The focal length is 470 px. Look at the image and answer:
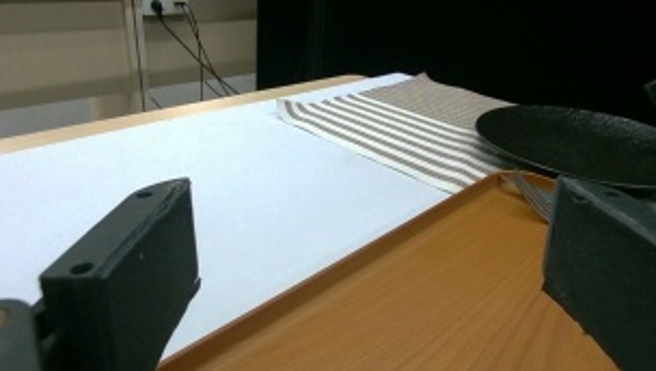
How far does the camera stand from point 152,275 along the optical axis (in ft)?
0.259

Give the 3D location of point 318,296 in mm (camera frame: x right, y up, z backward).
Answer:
(-5, -61, -259)

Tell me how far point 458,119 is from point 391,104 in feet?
0.290

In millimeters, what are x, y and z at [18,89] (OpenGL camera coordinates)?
(-897, 279, -1354)

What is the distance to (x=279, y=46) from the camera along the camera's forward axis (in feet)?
4.318

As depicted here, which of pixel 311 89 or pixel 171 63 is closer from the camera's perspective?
pixel 311 89

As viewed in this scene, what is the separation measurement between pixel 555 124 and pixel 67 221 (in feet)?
1.598

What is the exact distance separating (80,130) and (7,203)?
0.162 meters

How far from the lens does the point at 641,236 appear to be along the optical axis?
0.244 feet

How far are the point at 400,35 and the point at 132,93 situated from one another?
3.138 ft

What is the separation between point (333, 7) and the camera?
1.214 metres

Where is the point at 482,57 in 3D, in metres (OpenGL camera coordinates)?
(0.314, 0.261, -0.937)

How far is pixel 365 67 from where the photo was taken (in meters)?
1.199

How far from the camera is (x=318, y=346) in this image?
227mm

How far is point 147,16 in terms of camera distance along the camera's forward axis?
149.5cm

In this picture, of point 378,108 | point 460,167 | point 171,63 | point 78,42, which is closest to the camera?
point 460,167

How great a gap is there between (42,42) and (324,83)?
106.2cm

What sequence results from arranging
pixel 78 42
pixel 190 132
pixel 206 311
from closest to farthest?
1. pixel 206 311
2. pixel 190 132
3. pixel 78 42

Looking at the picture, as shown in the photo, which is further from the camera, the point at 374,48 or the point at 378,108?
the point at 374,48

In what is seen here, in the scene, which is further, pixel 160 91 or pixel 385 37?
pixel 160 91

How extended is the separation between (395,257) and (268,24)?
1116 mm

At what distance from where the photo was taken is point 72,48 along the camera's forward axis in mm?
1400

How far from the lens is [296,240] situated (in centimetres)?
31.4
